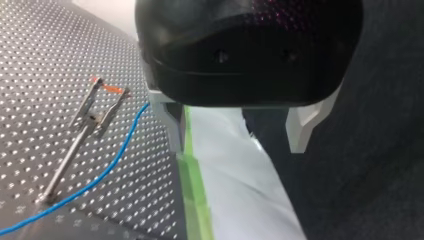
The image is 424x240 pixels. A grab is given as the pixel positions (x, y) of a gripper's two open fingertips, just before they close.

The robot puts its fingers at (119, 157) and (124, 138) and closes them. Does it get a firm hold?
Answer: No

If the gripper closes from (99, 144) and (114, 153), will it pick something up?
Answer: No

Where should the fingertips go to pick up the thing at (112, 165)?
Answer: [[114, 144], [129, 153]]

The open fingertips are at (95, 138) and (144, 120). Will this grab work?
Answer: No

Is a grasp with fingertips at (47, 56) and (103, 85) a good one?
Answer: No

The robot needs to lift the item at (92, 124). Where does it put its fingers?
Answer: [[100, 97], [112, 122]]

